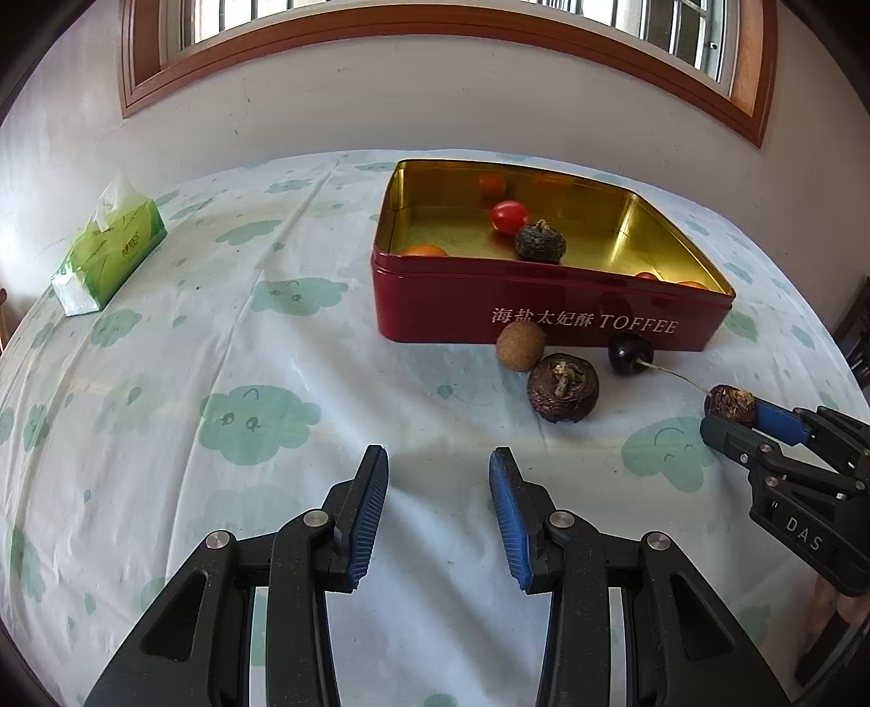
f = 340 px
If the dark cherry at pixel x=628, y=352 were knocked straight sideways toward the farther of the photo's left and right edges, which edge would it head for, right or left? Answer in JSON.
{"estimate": "left"}
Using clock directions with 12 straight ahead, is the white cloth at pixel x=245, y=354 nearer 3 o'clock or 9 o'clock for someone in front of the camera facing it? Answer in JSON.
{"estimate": "3 o'clock"}
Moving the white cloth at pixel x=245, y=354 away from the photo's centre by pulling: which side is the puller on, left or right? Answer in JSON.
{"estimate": "left"}
